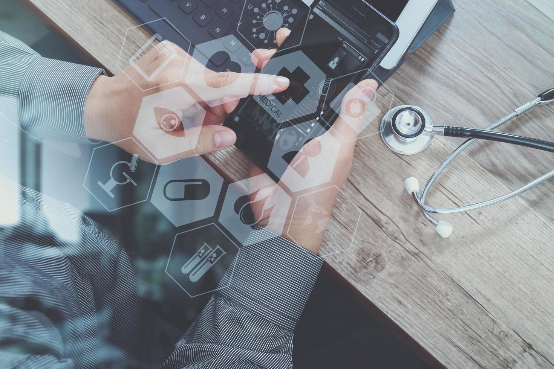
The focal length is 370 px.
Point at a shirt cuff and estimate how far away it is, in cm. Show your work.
Location: (271, 278)
Edge pixels: (231, 265), (310, 292)
Size in the image = sqrt((310 - 231)^2 + (292 - 265)^2) = 83 px
Real size: about 7.2 cm
Distance = focal length * real size / size in the image = 370 * 7.2 / 83 = 32.1 cm
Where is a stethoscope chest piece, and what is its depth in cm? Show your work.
Location: (406, 129)
Edge pixels: (380, 124), (432, 134)
Size in the image = sqrt((432 - 380)^2 + (134 - 124)^2) = 53 px
Real size: about 4.5 cm
Distance = focal length * real size / size in the image = 370 * 4.5 / 53 = 31.4 cm
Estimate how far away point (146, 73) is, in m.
0.318
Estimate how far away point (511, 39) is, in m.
0.335
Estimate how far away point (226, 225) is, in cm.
40.5
